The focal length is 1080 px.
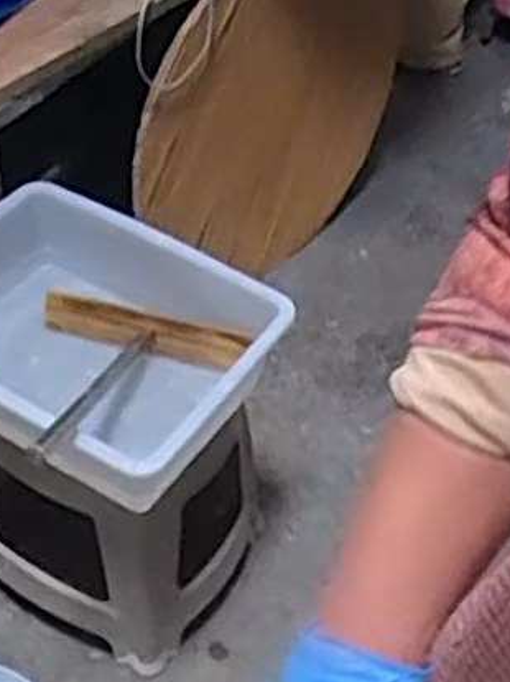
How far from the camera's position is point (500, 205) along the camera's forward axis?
426 mm

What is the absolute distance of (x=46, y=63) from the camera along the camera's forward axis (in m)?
1.175

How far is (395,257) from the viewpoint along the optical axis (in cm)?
184.7

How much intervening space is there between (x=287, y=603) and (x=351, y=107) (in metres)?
0.834

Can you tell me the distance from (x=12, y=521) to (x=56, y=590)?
0.318 ft

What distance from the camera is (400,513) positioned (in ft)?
1.435

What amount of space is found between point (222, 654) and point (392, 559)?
3.031 ft

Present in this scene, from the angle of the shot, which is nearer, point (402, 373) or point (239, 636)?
point (402, 373)

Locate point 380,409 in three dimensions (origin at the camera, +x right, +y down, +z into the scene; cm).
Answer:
(19.6, 10.7, 167.8)

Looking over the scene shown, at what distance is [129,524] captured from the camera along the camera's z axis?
1164 mm

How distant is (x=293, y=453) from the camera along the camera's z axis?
1.508 metres

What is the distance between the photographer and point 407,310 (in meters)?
1.789

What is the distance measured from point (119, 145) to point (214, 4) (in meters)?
0.212

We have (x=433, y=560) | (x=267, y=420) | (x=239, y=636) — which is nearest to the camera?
(x=433, y=560)

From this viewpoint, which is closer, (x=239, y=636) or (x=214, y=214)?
(x=239, y=636)

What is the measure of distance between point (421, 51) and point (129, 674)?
1387 millimetres

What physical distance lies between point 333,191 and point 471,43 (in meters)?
0.560

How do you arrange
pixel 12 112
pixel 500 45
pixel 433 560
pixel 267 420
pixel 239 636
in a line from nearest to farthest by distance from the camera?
pixel 433 560, pixel 12 112, pixel 239 636, pixel 267 420, pixel 500 45

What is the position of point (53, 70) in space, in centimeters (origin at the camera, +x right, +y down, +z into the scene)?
(-22.0, -29.5, 118.5)

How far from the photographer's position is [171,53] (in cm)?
133.3

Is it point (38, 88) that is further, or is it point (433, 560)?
point (38, 88)

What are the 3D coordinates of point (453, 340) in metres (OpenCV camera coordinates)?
(0.079, 0.000, 0.430)

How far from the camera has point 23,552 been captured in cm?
127.4
